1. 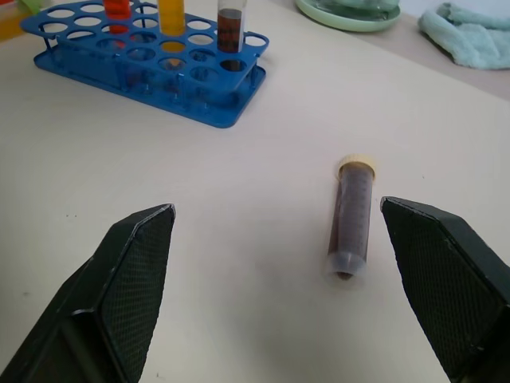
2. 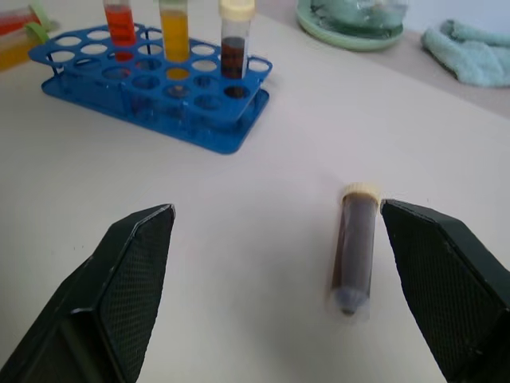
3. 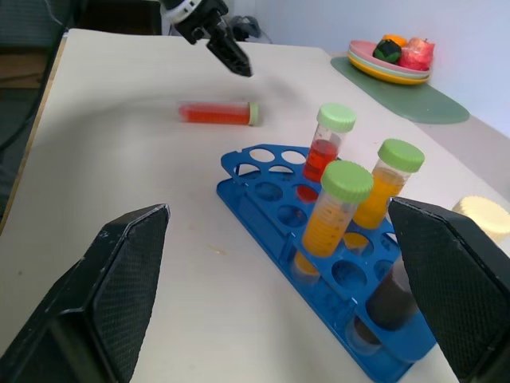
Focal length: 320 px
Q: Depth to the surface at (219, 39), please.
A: approx. 393 millimetres
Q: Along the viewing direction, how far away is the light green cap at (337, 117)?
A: approx. 283 millimetres
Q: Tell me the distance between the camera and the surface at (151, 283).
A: approx. 84 millimetres
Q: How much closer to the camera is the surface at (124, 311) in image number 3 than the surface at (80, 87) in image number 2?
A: 266 millimetres
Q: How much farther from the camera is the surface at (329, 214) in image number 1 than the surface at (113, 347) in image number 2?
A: 194 millimetres
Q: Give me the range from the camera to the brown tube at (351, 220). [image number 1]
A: approx. 222 millimetres
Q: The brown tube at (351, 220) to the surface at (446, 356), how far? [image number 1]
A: approx. 155 millimetres
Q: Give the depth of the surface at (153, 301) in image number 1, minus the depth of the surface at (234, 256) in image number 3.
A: -208 millimetres
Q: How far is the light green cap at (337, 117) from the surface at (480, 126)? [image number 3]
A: approx. 514 millimetres
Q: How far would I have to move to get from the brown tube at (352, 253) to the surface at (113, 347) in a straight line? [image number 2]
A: approx. 191 millimetres
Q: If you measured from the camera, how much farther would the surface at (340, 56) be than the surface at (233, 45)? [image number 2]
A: approx. 197 millimetres
